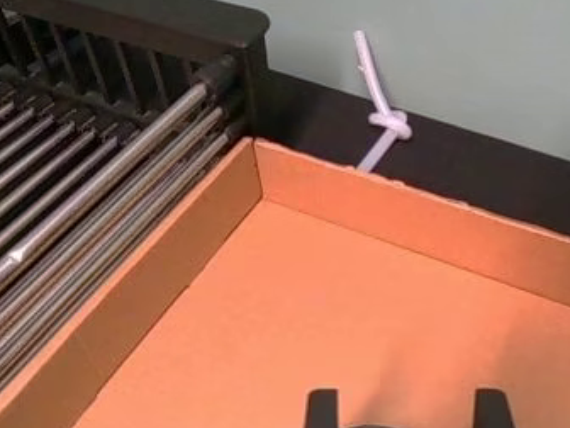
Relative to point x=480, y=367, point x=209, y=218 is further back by 4.9cm.
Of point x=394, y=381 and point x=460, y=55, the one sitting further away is point x=460, y=55.
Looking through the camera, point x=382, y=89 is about 41.4cm away.
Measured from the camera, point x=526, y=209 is 33.5cm away.
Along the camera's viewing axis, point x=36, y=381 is 25.4cm out.
